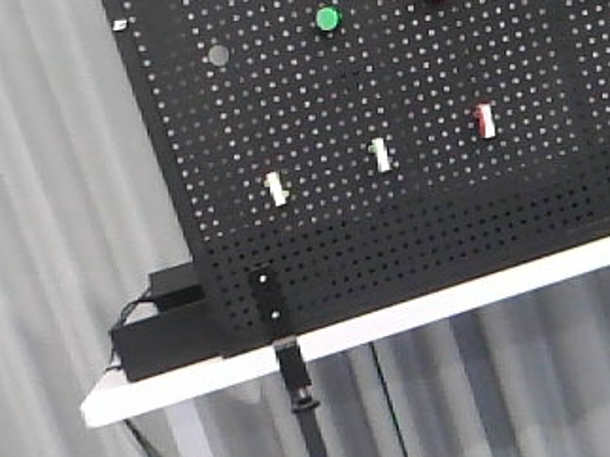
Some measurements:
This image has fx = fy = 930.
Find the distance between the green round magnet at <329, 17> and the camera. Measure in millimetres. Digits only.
1024

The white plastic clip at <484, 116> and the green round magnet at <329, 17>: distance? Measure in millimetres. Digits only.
203

